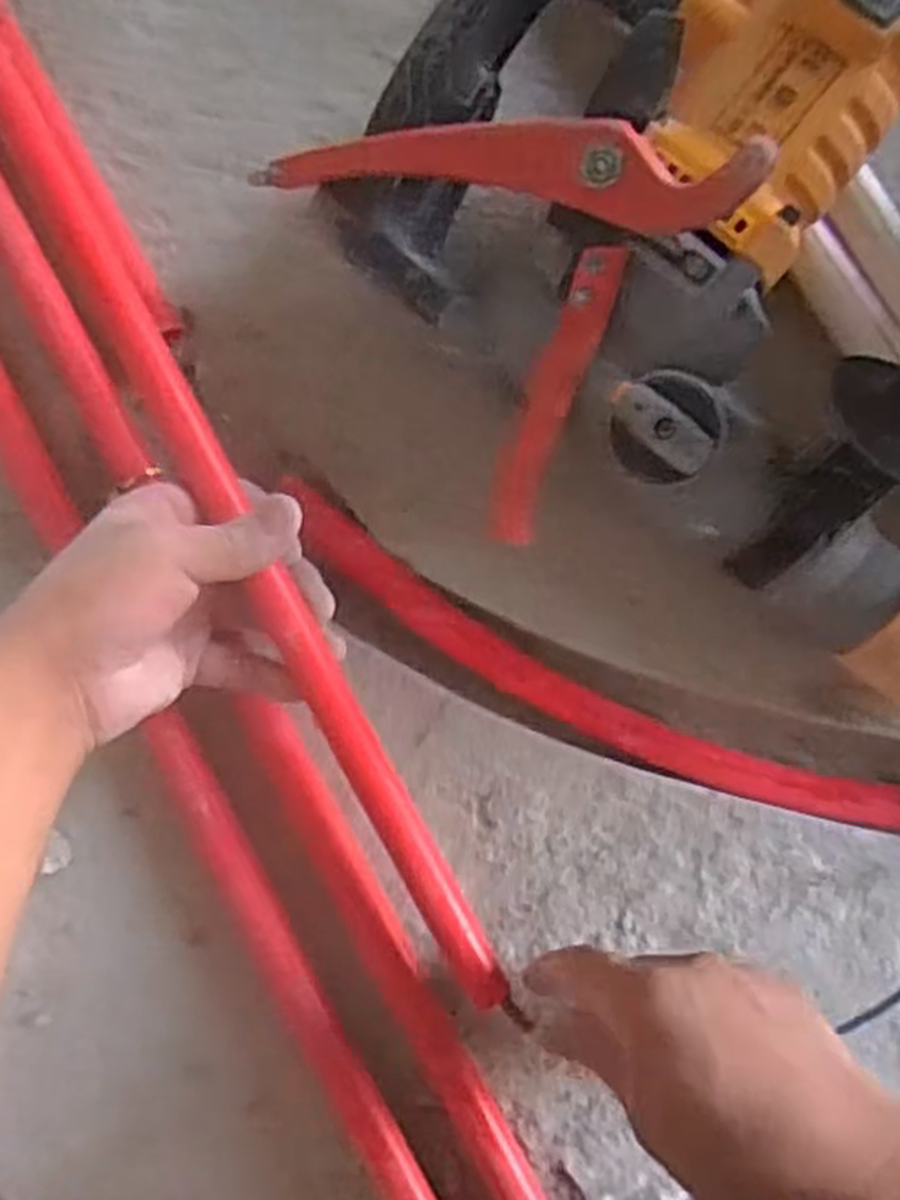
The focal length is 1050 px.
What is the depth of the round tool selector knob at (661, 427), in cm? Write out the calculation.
Edges: (608, 427), (729, 427)
Physical span ≈ 4.8 cm
Span in pixels = 729 − 608 = 121 px
Distance from the camera = focal length × physical span / span in pixels = 1050 × 4.8 / 121 = 41.7 cm
